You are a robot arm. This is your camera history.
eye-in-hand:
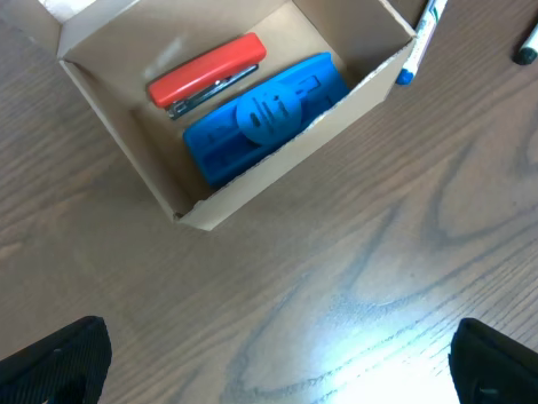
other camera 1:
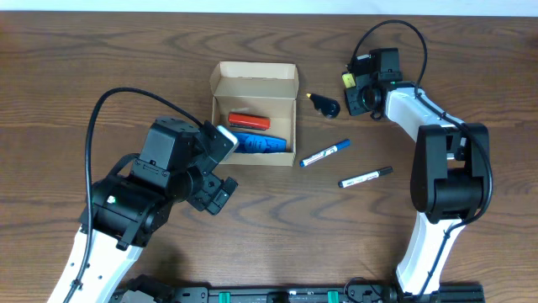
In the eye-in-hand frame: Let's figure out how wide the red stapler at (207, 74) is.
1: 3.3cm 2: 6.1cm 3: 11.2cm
1
